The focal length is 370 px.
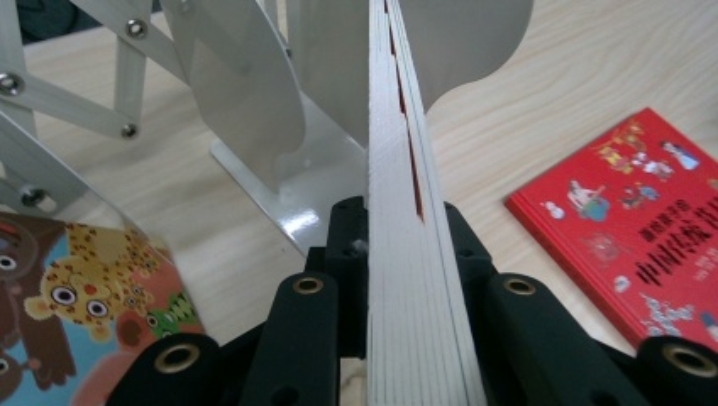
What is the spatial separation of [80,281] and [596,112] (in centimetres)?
38.3

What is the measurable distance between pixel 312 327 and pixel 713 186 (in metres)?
0.351

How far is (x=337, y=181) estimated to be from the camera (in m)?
0.255

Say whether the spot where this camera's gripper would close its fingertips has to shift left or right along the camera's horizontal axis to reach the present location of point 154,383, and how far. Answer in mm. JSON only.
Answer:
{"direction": "left", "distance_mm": 39}

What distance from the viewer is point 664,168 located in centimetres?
28.0

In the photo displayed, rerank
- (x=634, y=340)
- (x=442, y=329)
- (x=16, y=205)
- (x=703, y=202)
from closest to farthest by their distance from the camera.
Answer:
(x=442, y=329) < (x=16, y=205) < (x=634, y=340) < (x=703, y=202)

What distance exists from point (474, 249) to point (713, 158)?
1.169 ft

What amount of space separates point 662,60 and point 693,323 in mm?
281

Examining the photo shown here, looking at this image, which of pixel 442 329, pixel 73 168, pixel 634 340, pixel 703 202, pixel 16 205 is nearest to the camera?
pixel 442 329

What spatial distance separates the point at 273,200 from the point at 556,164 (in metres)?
0.216

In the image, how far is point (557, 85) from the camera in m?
0.332

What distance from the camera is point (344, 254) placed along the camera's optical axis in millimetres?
84

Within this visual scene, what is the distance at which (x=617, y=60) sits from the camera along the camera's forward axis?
0.359 m

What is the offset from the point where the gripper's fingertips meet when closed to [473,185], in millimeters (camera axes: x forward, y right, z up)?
(153, 73, 20)

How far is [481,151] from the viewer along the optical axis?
284 mm

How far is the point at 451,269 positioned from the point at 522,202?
201mm

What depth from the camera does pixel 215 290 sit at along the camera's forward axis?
8.36 inches

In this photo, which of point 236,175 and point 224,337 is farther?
point 236,175

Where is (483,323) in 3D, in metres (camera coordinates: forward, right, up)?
(0.075, 0.025, -0.025)

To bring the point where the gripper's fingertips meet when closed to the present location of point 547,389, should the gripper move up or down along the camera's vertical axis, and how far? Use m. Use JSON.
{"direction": "down", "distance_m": 0.018}

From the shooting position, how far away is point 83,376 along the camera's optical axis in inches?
5.15

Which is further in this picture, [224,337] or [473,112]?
[473,112]

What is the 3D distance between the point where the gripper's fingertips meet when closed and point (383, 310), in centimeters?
4.8

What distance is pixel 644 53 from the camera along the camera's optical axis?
36.9 cm

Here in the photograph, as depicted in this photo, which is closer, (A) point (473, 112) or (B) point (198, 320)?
(B) point (198, 320)

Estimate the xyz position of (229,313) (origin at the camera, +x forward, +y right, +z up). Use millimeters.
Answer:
(207, -73, -62)

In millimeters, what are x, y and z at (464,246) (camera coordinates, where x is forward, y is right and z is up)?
(85, 24, -10)
